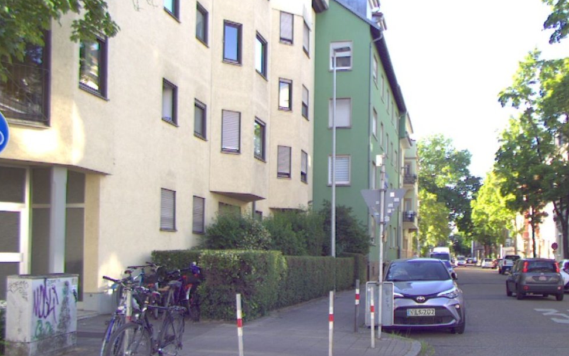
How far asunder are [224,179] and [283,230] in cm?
255

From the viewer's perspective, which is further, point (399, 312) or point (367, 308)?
point (399, 312)

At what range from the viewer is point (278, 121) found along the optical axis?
2434cm

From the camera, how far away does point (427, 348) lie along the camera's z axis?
350 inches

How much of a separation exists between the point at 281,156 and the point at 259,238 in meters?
7.82

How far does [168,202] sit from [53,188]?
455 centimetres

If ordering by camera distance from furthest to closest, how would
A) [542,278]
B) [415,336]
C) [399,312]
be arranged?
[542,278], [399,312], [415,336]

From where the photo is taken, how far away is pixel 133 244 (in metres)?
13.8

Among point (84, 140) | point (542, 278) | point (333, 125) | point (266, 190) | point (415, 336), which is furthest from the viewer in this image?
point (333, 125)

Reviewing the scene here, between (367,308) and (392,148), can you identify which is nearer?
(367,308)

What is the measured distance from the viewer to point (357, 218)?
2642 centimetres

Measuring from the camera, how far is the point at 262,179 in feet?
76.8

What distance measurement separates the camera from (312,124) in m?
31.5

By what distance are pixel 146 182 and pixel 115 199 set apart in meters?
1.48

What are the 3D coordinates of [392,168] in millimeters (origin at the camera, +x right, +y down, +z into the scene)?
(8559, -701, 45681)

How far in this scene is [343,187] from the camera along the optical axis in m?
30.7

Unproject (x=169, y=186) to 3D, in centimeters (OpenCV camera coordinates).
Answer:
(-306, 25, 1563)

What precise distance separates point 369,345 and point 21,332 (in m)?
4.99

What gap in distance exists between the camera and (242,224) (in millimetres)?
16802

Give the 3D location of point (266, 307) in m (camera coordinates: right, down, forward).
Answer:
(-0.43, 3.00, 13.74)

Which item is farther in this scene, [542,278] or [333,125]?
[333,125]

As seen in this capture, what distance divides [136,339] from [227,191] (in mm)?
12541

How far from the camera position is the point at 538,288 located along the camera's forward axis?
20221mm
